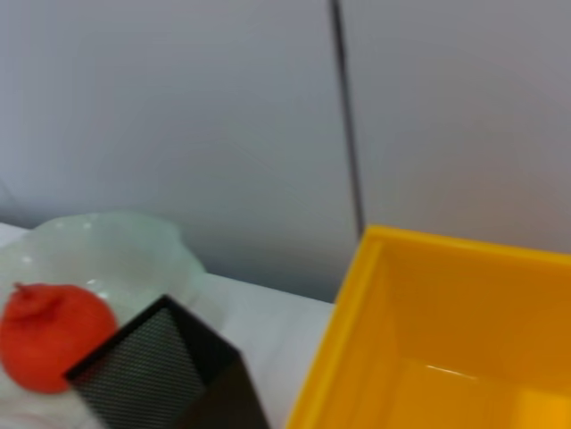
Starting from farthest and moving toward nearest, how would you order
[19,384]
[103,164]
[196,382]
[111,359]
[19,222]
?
[19,222], [103,164], [19,384], [196,382], [111,359]

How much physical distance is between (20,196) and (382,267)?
1.433 feet

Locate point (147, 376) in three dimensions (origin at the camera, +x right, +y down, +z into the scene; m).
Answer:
(-0.085, 0.095, 0.322)

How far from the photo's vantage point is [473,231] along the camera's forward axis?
37.7cm

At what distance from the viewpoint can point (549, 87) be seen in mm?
290

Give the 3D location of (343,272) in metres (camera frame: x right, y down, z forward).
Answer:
(0.044, 0.047, 0.448)

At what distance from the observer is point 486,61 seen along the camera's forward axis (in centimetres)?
29.3

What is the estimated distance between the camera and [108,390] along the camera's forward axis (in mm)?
308

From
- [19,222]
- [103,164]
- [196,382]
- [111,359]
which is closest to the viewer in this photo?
[111,359]

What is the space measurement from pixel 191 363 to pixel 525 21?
0.267m

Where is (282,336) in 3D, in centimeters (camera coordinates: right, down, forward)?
(-0.7, 9.4, 42.0)

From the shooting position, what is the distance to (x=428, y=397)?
36.0 cm

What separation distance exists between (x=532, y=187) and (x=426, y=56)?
0.348 feet

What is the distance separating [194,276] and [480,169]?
221mm

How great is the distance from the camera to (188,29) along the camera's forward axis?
346mm

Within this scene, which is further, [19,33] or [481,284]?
[19,33]

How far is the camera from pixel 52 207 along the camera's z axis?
1.892 ft

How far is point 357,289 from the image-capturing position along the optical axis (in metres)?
0.298

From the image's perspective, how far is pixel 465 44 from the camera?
29.1 cm

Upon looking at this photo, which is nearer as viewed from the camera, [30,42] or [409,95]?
[409,95]

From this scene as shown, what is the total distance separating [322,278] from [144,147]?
185 millimetres

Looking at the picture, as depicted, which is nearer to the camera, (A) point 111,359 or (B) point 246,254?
(A) point 111,359

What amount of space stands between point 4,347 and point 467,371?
1.079ft
